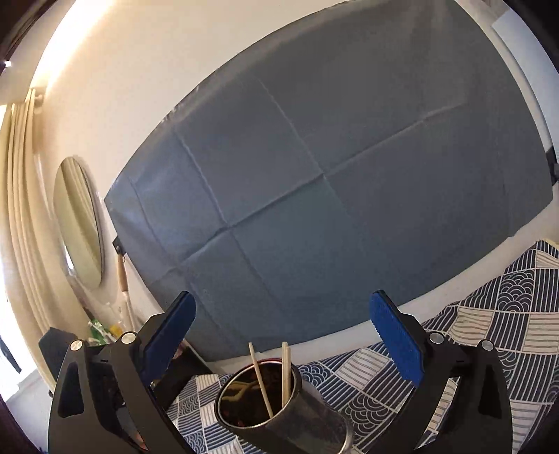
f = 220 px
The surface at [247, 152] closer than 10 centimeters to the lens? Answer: no
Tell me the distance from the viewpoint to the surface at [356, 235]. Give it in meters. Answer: 0.355 meters
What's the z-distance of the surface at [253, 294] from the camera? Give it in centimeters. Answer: 44.3 centimeters
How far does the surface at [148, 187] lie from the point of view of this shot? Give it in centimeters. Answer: 44.2 centimeters
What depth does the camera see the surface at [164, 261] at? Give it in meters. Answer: 0.491 meters
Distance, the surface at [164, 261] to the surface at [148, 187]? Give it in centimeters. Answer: 19.2 centimeters
